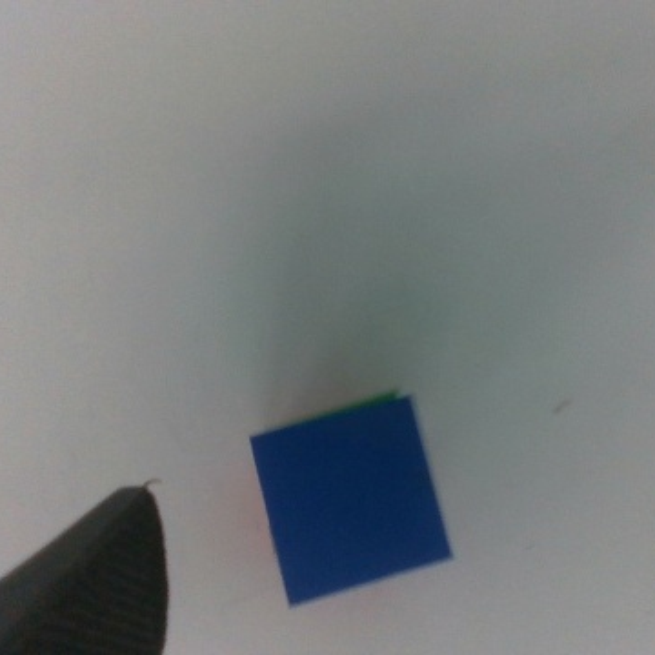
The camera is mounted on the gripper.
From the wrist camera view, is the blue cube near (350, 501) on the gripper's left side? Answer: Yes
